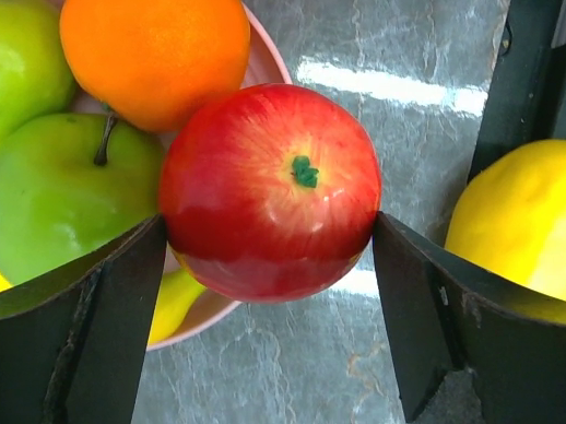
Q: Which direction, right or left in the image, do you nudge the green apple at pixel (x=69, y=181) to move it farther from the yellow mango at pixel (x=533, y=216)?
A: Left.
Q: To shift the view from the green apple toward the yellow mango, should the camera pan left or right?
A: Right.
